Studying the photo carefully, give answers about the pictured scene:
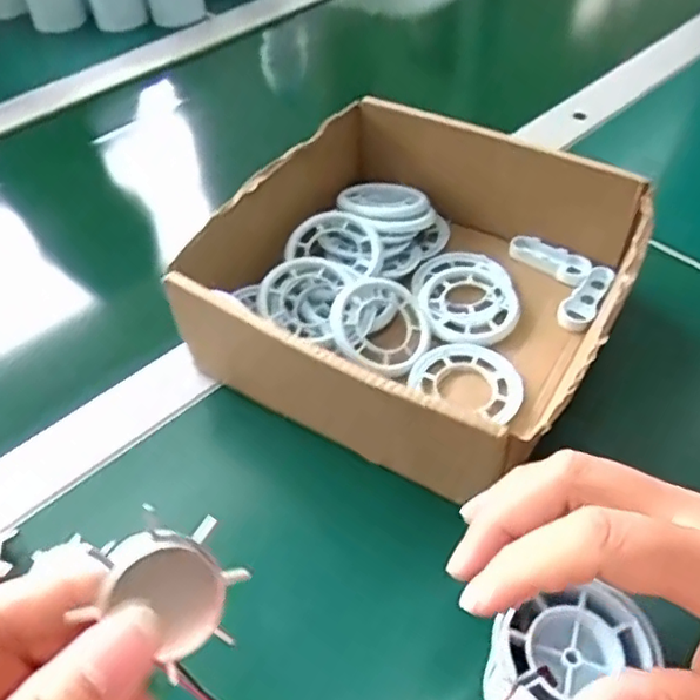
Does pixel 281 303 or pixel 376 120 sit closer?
pixel 281 303

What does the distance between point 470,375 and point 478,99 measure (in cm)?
81.2

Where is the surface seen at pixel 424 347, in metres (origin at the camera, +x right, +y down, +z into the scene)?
(0.042, -0.002, 0.391)

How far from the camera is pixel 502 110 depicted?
107.0 cm

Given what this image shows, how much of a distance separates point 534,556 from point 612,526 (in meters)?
0.023

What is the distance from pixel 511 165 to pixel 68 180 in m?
0.809

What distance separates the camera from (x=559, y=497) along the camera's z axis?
222 millimetres

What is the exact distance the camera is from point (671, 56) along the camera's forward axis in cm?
70.1

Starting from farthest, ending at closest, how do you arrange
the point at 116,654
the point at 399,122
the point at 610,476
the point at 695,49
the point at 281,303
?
1. the point at 695,49
2. the point at 399,122
3. the point at 281,303
4. the point at 610,476
5. the point at 116,654

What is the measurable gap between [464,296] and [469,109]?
778 millimetres

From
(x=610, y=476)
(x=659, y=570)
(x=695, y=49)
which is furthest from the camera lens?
(x=695, y=49)

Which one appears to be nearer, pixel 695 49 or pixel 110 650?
pixel 110 650

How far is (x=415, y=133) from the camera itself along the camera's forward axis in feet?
1.430

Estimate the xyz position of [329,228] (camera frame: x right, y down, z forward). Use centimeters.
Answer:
(-1.2, -7.3, 42.3)

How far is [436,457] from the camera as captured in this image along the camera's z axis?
1.099ft

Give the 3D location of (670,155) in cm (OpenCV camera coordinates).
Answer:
(38.9, -23.6, 85.4)

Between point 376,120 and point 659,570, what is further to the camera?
point 376,120

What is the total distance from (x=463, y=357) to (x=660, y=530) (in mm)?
193

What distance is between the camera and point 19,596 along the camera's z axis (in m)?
0.182

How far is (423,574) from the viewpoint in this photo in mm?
349

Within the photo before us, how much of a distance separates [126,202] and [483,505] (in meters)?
0.974

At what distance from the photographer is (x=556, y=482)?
0.223m

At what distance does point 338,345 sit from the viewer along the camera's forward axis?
373 millimetres
